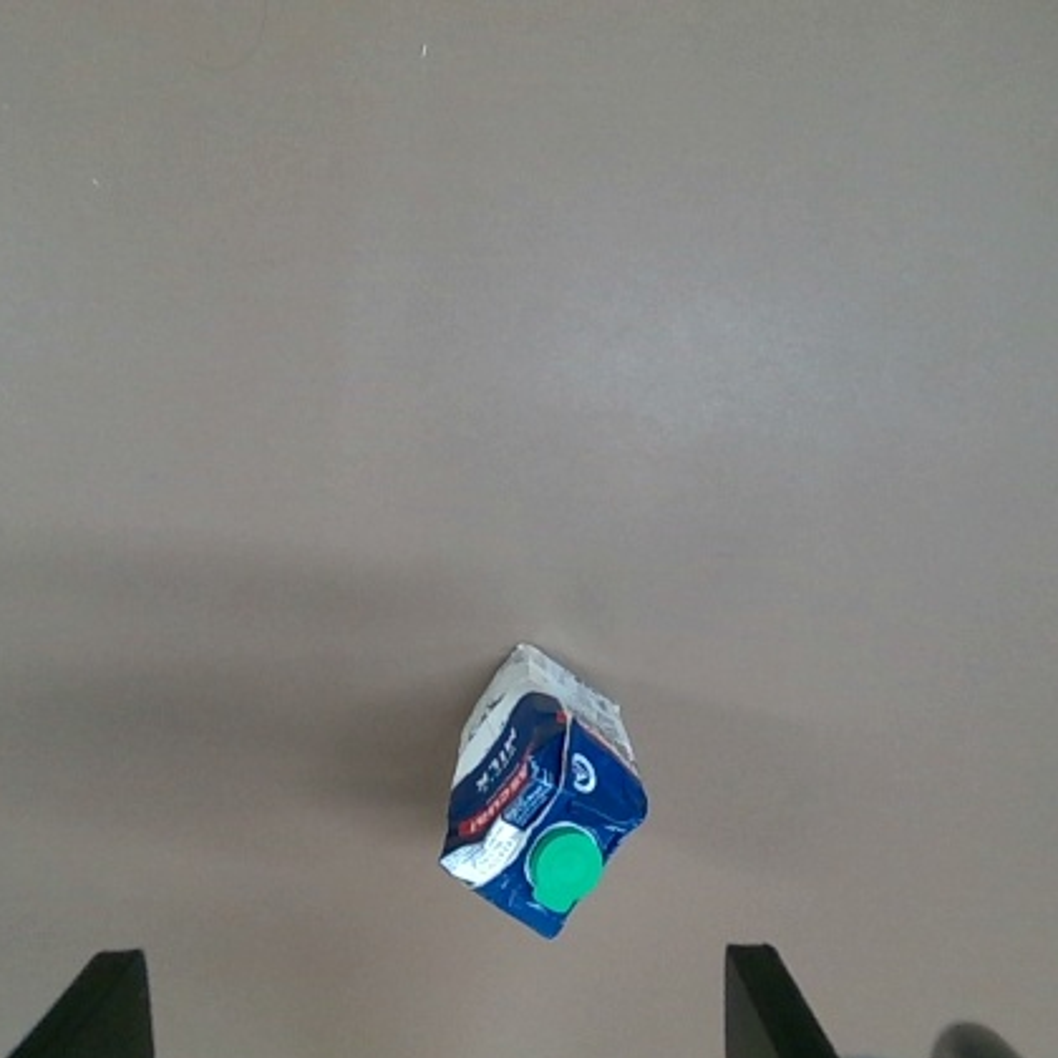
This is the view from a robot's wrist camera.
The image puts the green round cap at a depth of 42.1 centimetres.
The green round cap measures 3.3 centimetres across.
